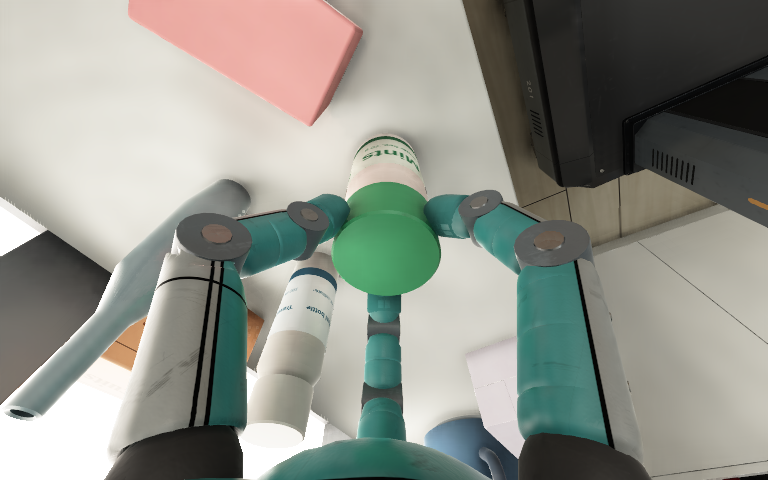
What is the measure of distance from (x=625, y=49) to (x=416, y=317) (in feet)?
2.043

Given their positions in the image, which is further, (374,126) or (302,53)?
(374,126)

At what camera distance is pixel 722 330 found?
2.314ft

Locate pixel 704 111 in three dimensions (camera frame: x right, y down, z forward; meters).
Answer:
(0.574, -0.230, 0.504)

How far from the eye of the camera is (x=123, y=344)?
20.3 centimetres

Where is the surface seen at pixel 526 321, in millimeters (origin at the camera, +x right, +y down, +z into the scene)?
(32, 18, 63)

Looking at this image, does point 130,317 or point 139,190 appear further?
point 139,190

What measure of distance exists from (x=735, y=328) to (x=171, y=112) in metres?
1.176

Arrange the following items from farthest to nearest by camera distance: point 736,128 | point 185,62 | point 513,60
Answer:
point 513,60
point 736,128
point 185,62

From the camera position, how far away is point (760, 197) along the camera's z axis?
0.396m

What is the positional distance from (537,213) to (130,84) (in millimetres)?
1087

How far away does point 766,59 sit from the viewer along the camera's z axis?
516 millimetres

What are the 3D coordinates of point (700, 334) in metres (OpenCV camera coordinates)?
(0.810, 0.242, 0.720)

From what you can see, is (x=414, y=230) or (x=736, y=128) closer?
(x=414, y=230)

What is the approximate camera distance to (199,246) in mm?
69

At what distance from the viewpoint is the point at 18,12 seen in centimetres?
16.3

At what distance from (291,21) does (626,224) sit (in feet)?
4.277

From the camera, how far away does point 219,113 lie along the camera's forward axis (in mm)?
195

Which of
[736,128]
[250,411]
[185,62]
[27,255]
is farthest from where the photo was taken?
[736,128]

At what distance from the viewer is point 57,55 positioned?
0.175 meters

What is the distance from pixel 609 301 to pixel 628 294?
0.056 m

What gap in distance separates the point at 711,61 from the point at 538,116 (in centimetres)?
28.6

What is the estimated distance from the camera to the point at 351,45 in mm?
136
